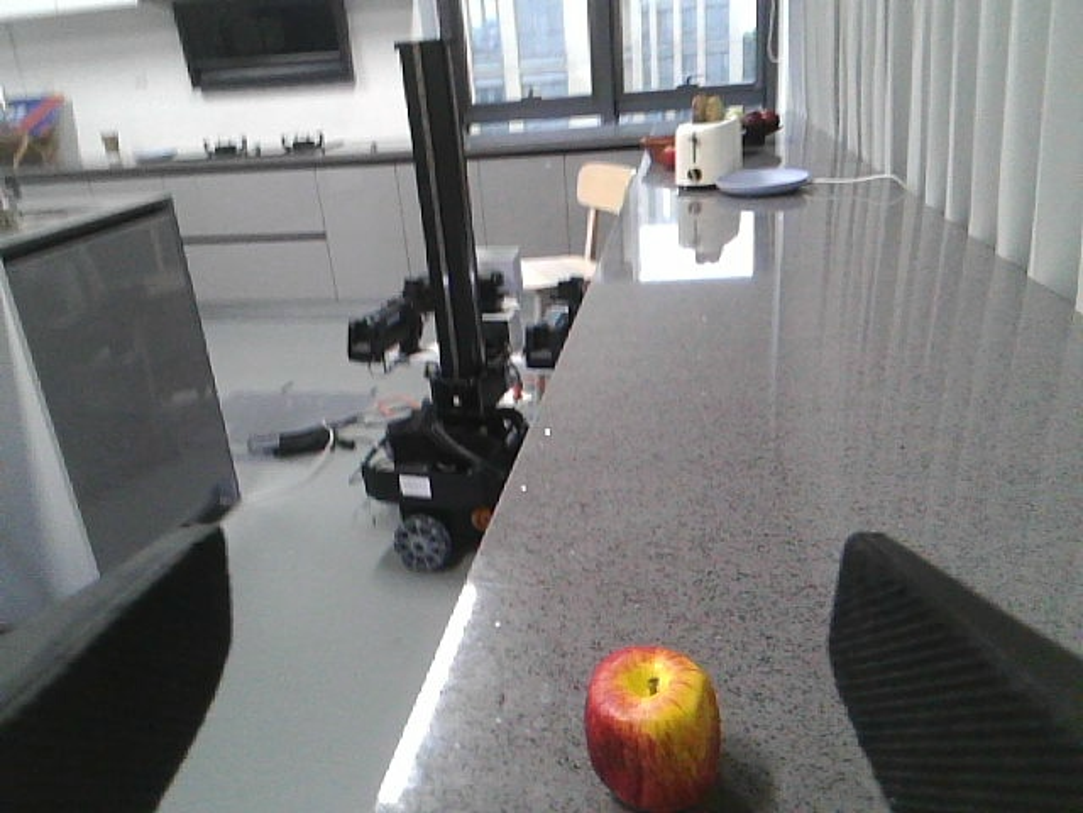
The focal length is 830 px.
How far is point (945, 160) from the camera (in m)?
1.677
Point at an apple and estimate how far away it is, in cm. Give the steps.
Pixel: (652, 720)
Opposite edges: (586, 729), (720, 729)
Size in pixels = 720 − 586 = 134 px
True size ≈ 6.6 cm
Depth = focal length × true size / size in pixels = 830 × 6.6 / 134 = 40.9 cm
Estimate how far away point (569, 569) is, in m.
0.630
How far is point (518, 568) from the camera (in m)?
0.638
